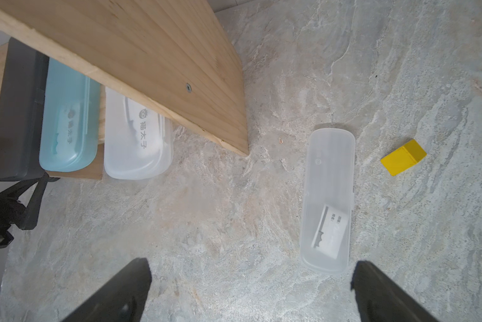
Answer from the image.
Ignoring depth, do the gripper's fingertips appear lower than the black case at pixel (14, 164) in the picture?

Yes.

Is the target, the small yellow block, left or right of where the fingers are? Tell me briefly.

Right, as far as I can tell.

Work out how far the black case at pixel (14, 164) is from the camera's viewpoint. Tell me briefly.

Approximately 26.6 centimetres.

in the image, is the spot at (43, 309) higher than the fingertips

No.

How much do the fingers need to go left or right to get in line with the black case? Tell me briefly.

Approximately 29.4 centimetres left.

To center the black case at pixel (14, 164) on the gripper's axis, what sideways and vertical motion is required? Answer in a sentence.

The gripper should go 29.4 centimetres left and 4.9 centimetres down.

